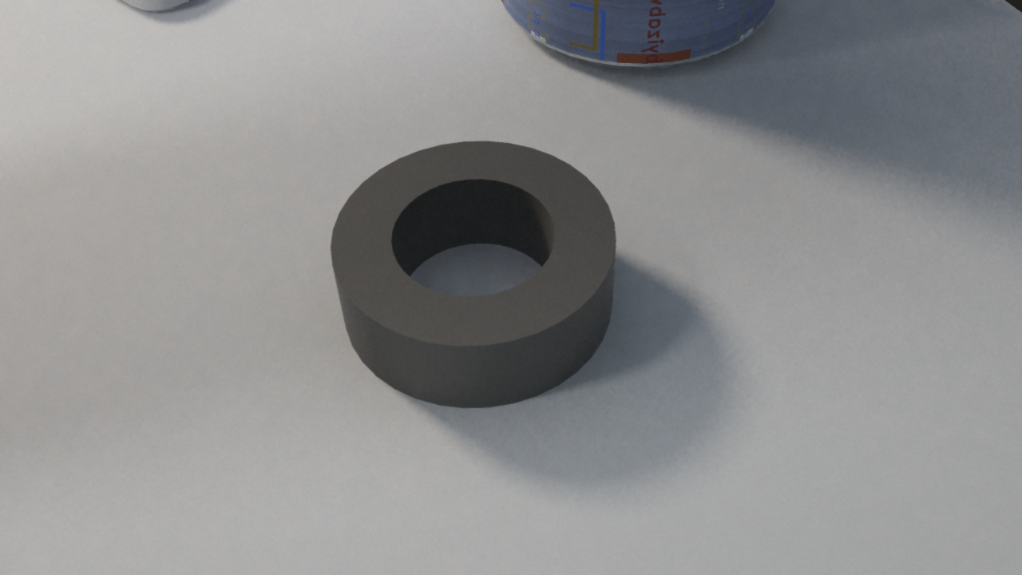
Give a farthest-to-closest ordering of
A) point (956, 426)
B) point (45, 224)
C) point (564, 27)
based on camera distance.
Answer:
point (564, 27), point (45, 224), point (956, 426)

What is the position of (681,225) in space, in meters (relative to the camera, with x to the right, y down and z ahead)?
(0.037, -0.014, 0.248)

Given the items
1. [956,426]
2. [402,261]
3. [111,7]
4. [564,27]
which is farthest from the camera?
[111,7]

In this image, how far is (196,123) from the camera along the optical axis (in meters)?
0.276

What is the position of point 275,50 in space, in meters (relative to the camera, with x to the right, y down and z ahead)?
(-0.061, -0.062, 0.294)

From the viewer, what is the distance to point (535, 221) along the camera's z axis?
233mm

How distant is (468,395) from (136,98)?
0.129 meters

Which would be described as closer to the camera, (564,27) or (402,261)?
(402,261)

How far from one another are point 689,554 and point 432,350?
58 millimetres

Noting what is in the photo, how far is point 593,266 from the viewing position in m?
0.215

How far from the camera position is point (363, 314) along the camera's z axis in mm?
209

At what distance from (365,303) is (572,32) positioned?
10.3 centimetres

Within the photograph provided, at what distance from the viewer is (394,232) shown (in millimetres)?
224

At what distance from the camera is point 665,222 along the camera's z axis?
0.816ft

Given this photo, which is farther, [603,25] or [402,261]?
[603,25]

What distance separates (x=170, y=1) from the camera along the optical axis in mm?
305

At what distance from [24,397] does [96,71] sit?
0.104 meters

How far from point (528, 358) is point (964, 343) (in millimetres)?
88

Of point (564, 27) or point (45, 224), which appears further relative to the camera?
point (564, 27)

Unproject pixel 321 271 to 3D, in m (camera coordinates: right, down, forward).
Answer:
(-0.040, -0.004, 0.242)

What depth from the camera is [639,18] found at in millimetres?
269

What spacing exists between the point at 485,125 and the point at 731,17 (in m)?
0.066

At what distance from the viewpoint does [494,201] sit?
9.28 inches
